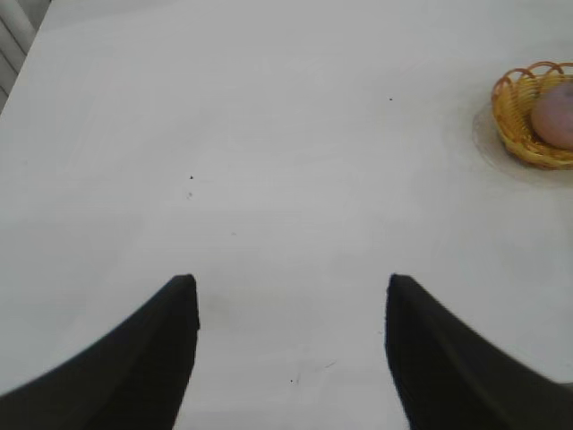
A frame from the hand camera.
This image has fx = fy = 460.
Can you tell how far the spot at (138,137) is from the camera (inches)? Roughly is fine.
About 18 in.

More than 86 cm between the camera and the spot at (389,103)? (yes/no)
no

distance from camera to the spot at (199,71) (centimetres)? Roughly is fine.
It's roughly 51 cm from the lens.

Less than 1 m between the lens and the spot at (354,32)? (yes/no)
yes

